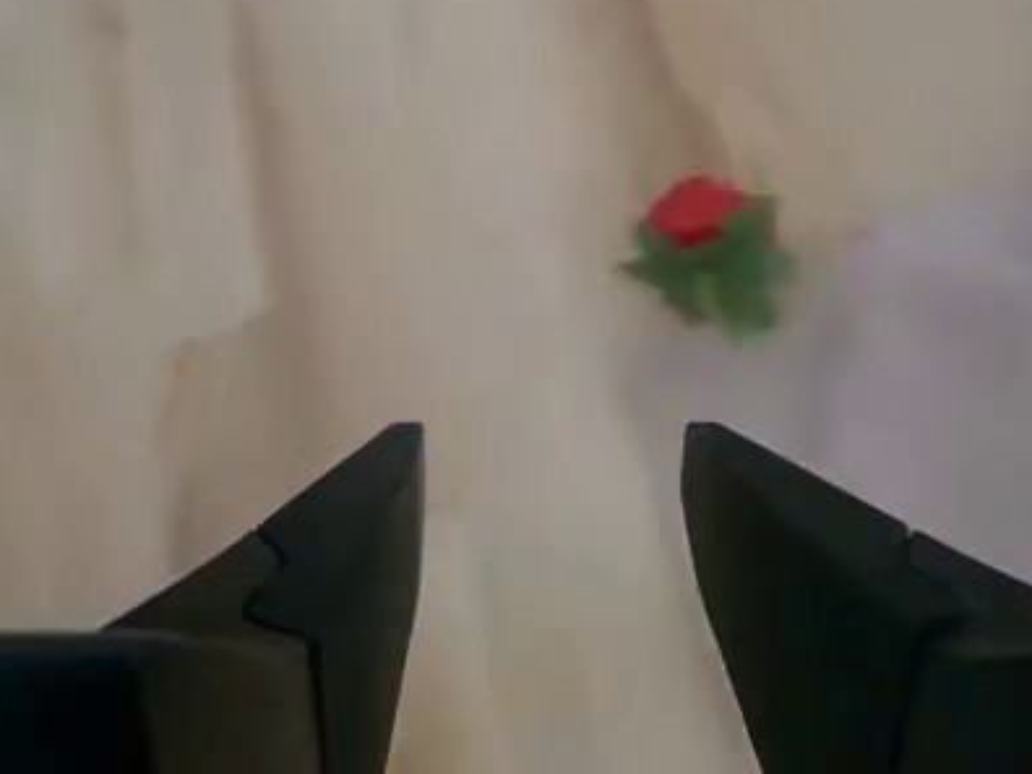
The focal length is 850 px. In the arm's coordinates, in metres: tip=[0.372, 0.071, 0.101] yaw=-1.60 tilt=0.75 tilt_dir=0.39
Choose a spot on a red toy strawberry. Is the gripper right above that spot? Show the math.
Red toy strawberry: at (710, 261)
Spot straight below the gripper: (689, 519)
Error right in the image: about 0.011 m
Error up in the image: about 0.056 m
Image right, in the arm's axes = (cos(yaw), sin(yaw)) = (cos(-1.60), sin(-1.60)) = (-0.029, -1.000)
Image up, in the arm's axes = (-sin(yaw), cos(yaw)) = (1.000, -0.029)
Move = error right * image right + error up * image up = 0.011 * (-0.029, -1.000) + 0.056 * (1.000, -0.029) = (0.056, -0.013) m
Goal = tip + move = (0.372, 0.071) + (0.056, -0.013) = (0.428, 0.058) m
Distance to move = sqrt(0.056^2 + (-0.013)^2) = 0.057 m
Lined up (within 0.02 m)? 0.057 >= 0.02, so no
